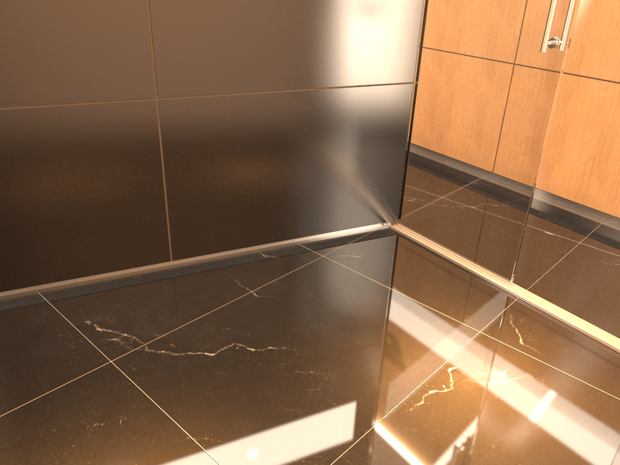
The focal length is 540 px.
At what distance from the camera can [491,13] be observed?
2595 mm

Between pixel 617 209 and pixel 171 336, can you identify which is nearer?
pixel 171 336

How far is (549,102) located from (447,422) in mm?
1505

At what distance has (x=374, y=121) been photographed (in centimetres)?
310

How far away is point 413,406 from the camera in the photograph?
6.86ft

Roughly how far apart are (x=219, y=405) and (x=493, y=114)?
1.92 m

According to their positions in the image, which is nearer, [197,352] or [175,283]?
[197,352]

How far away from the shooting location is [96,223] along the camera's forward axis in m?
2.65

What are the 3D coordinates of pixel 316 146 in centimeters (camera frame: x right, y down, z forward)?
(4, -48, 301)

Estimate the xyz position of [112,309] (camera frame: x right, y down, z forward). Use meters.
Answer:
(-0.95, 0.37, 2.60)

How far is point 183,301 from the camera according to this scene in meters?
2.67

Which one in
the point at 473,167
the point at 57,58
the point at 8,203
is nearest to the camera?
the point at 57,58

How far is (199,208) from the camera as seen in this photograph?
2.86 m

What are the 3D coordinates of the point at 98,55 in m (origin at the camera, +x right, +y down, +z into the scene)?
(-0.92, -0.77, 2.34)

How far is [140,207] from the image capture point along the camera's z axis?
2715mm

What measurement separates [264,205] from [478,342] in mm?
1341

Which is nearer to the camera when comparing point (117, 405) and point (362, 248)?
point (117, 405)

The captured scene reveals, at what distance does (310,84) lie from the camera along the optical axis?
2.83 meters

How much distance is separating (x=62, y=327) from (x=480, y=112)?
2298 mm

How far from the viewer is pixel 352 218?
3.33 metres

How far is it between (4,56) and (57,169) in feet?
1.70

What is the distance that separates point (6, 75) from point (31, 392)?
4.24ft

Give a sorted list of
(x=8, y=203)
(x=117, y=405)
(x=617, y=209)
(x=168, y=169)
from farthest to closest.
(x=617, y=209)
(x=168, y=169)
(x=8, y=203)
(x=117, y=405)
